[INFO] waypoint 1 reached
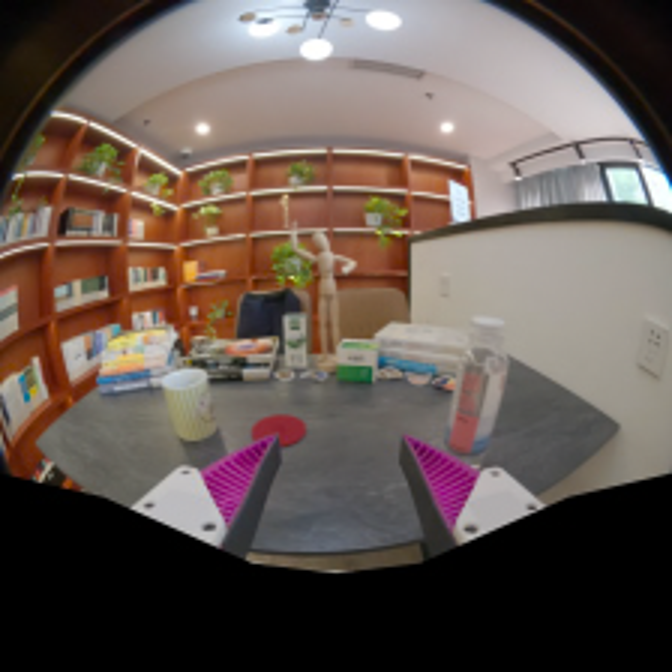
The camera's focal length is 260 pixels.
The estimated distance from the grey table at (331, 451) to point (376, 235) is 256 cm.
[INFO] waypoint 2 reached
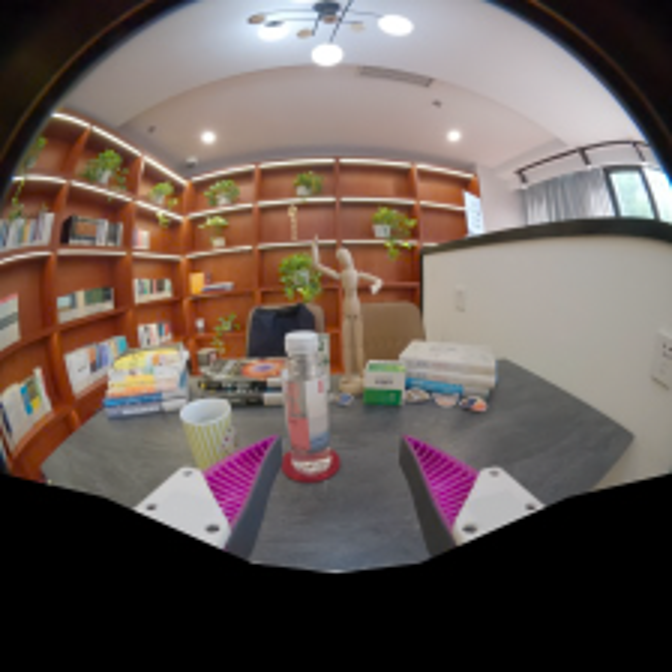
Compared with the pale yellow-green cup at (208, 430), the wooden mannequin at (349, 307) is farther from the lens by 28 cm.
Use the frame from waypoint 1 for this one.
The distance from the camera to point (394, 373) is 60 cm.
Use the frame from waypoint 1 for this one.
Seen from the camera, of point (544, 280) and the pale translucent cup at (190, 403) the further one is point (544, 280).
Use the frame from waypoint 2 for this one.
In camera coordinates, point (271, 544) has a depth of 20 cm.
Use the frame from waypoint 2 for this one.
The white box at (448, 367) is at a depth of 56 cm.
